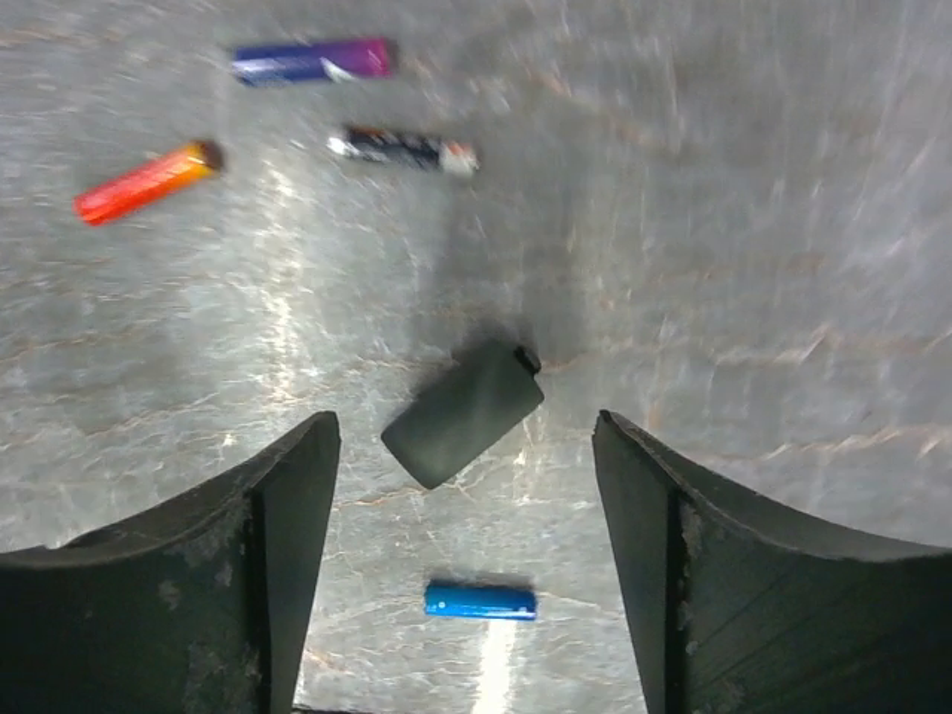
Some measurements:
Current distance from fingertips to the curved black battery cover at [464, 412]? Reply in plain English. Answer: The distance separating the curved black battery cover at [464, 412] from the fingertips is 4.2 cm.
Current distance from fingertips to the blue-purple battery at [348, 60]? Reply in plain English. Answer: The distance separating the blue-purple battery at [348, 60] from the fingertips is 10.7 cm.
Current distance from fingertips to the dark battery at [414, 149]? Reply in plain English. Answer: The distance separating the dark battery at [414, 149] from the fingertips is 8.3 cm.
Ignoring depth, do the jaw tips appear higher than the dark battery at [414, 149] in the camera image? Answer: No.
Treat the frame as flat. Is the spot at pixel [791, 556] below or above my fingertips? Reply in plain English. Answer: In the frame, the spot at pixel [791, 556] is below the fingertips.
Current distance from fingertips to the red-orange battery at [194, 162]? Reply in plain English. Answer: The distance separating the red-orange battery at [194, 162] from the fingertips is 11.1 cm.
